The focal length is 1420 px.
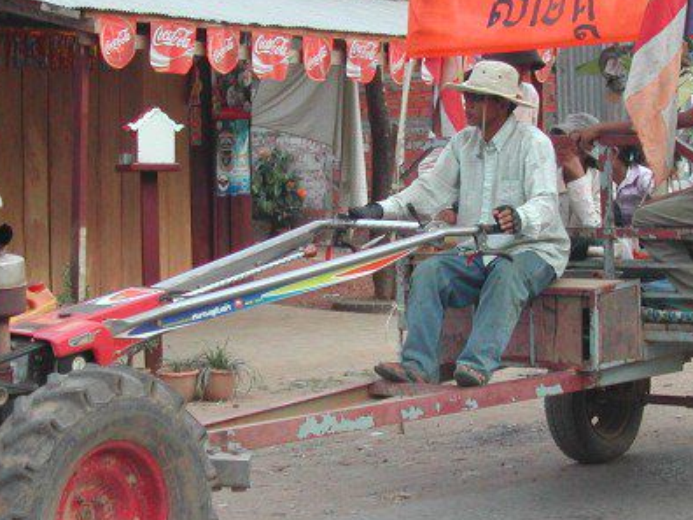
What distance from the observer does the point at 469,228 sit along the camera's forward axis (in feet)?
19.6

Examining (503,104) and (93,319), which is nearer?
(93,319)

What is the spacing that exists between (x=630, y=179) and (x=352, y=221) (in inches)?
116

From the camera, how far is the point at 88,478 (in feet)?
15.2

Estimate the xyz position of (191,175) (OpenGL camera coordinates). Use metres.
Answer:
(-1.58, 0.86, -14.46)

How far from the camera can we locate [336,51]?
12.4 metres

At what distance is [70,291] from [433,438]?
3961mm

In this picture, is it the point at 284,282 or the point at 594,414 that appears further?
the point at 594,414

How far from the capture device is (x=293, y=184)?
18.3 metres

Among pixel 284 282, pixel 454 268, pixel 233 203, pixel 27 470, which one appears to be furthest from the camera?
pixel 233 203

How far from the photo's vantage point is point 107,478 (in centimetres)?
467

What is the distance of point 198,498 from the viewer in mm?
4745

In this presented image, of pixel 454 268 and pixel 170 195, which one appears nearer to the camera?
pixel 454 268

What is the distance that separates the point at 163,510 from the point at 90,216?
901cm

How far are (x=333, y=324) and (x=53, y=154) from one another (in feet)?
10.0

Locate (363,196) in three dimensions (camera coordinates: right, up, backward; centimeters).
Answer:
(20, 77, -1727)

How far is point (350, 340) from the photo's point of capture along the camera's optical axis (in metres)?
12.4

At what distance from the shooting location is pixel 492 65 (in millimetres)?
6441

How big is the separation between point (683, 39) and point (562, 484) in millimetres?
2427

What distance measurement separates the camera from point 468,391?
5554 millimetres

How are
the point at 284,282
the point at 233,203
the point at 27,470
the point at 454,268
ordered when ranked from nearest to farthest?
the point at 27,470
the point at 284,282
the point at 454,268
the point at 233,203

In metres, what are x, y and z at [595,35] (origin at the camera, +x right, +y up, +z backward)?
(1.20, 1.08, -6.79)

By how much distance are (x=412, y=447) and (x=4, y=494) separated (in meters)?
4.27
